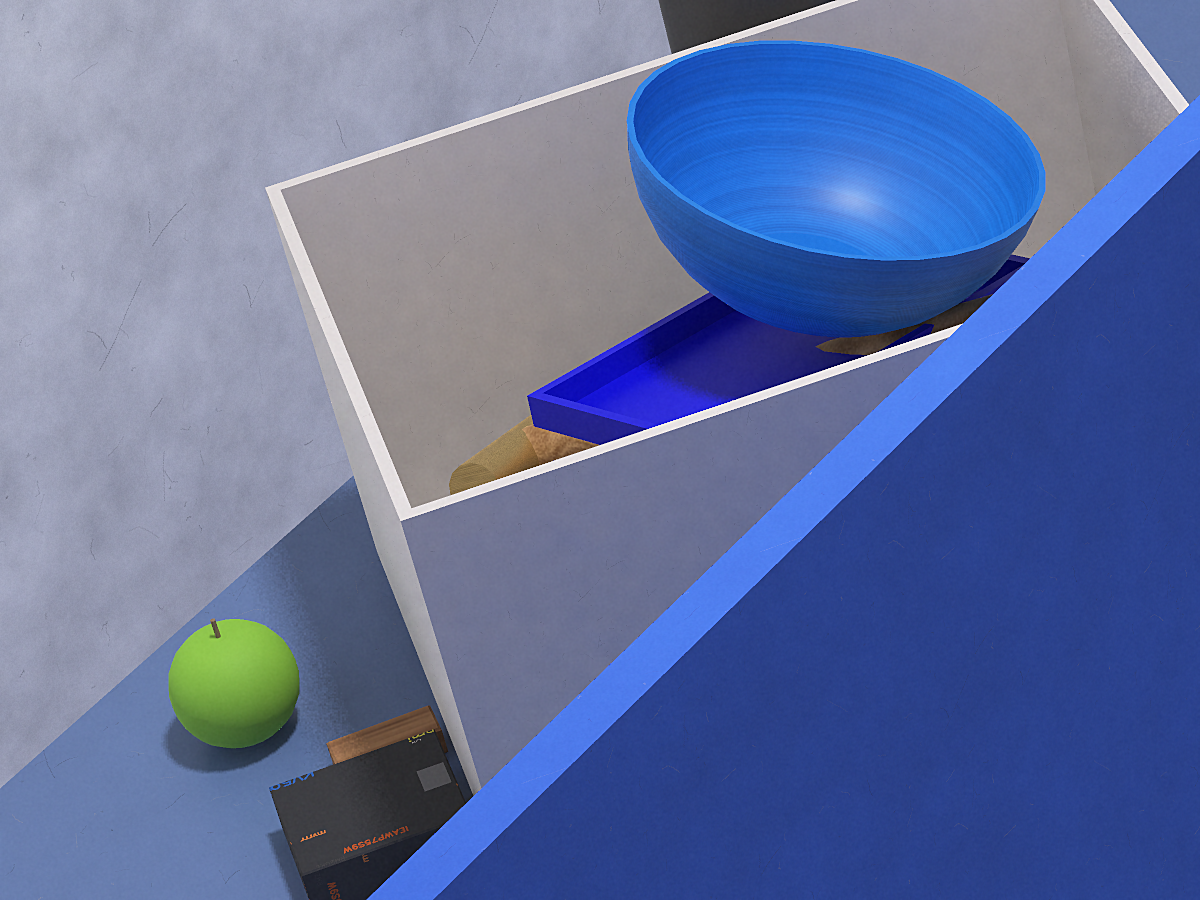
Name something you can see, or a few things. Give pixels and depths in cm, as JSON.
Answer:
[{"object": "box", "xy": [366, 815], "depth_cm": 219.4}]

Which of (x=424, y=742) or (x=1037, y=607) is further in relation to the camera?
(x=424, y=742)

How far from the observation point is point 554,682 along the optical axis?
2103 mm

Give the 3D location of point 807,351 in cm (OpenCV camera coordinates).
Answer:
(9.5, -4.5, 220.8)

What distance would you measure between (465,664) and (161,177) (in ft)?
2.65

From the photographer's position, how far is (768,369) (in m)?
2.20

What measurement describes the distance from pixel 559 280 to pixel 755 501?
0.980 feet

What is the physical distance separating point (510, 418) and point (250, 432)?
58.2 centimetres

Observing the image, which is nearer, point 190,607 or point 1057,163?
point 1057,163

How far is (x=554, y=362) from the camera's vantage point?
2370 mm

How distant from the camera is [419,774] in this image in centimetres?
220.9

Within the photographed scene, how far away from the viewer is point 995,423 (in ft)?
5.45

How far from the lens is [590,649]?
2099 mm

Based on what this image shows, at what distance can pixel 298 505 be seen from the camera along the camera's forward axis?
298.7cm

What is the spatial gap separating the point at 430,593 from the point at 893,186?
1.115 feet

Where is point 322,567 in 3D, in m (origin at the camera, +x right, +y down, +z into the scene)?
(-0.139, 0.059, 2.409)

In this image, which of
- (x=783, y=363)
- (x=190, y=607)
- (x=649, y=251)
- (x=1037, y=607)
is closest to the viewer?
(x=1037, y=607)

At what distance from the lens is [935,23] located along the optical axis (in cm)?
232.3
